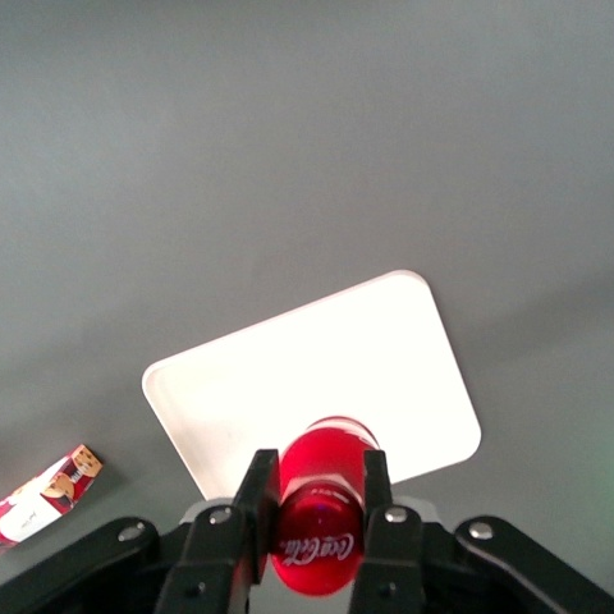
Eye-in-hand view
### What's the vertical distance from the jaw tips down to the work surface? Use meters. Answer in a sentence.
The tool tip's height over the work surface is 0.434 m.

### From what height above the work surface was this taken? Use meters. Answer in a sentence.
The lens's height over the work surface is 0.565 m.

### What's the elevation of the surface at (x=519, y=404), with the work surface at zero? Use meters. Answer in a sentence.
Relative to the work surface, the height of the surface at (x=519, y=404) is 0.000 m.

